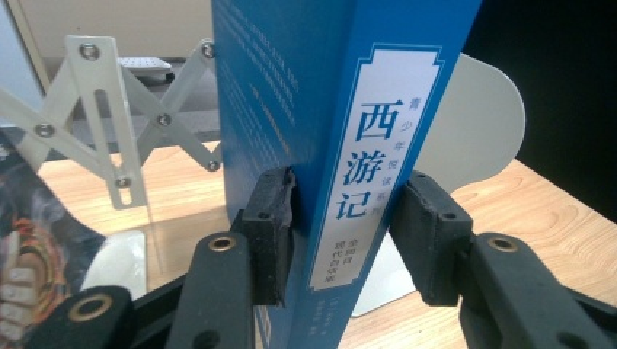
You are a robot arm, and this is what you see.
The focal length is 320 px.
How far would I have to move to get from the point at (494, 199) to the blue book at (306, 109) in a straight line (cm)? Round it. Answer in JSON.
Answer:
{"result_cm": 38}
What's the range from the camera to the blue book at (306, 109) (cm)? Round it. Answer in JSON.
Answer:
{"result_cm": 8}
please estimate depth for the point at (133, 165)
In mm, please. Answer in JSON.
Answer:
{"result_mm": 230}
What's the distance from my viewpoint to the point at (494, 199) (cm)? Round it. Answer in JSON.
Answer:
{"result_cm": 38}
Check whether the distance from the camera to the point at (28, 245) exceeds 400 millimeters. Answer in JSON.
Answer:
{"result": false}
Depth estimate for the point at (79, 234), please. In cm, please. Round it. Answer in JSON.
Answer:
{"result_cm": 23}
